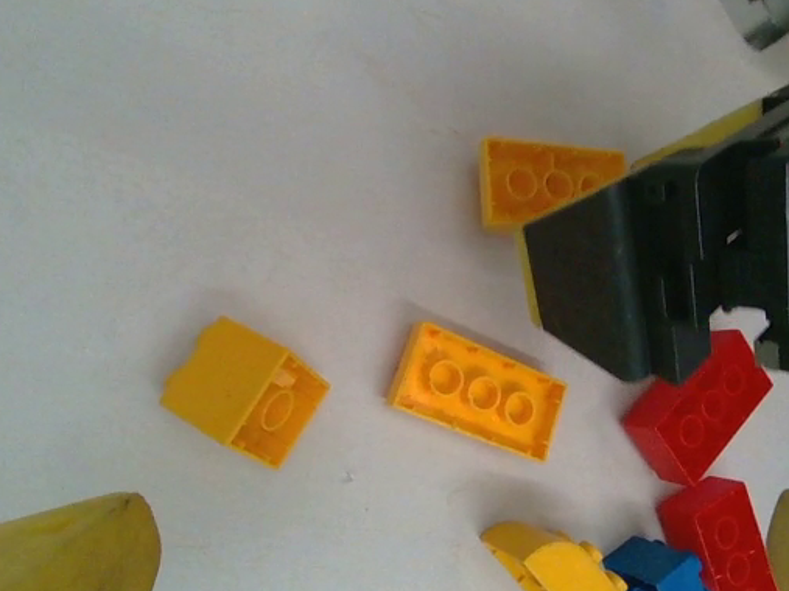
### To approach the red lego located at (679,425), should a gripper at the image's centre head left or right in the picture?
right

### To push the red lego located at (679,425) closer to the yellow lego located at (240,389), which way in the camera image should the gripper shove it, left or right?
left

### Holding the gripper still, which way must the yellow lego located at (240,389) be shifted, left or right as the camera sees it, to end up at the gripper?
right

